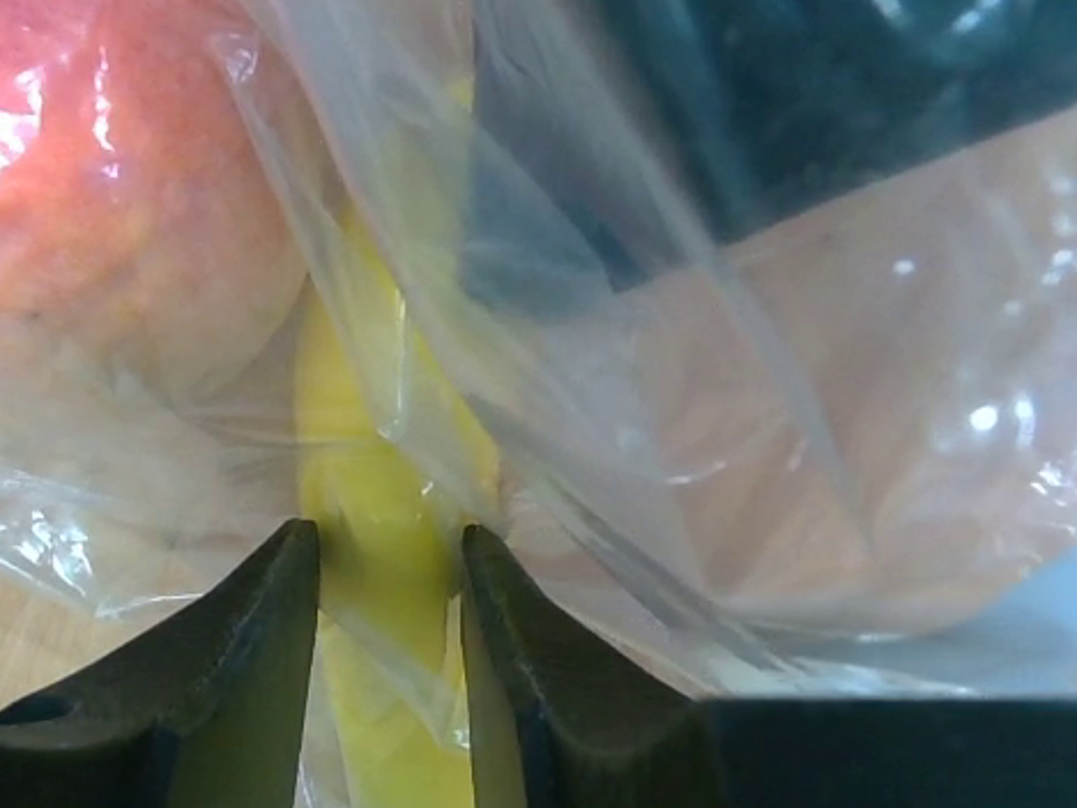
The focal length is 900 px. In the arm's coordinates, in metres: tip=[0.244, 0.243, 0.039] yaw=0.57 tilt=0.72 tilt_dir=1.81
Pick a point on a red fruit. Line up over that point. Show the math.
Red fruit: at (21, 180)
Where the gripper would land: (382, 540)
Gap right in the picture ≈ -0.055 m
Gap up in the picture ≈ 0.059 m
Picture right, in the arm's axes = (cos(yaw), sin(yaw)) = (cos(0.57), sin(0.57)) = (0.842, 0.540)
Picture up, in the arm's axes = (-sin(yaw), cos(yaw)) = (-0.540, 0.842)
Move = gap right · picture right + gap up · picture up = -0.055 · (0.842, 0.540) + 0.059 · (-0.540, 0.842) = (-0.078, 0.020) m
Goal = tip + move = (0.244, 0.243) + (-0.078, 0.020) = (0.166, 0.263) m
Distance to move = √((-0.078)² + 0.020²) = 0.081 m
Lined up to begin with (within 0.02 m)? 0.081 ≥ 0.02, so no
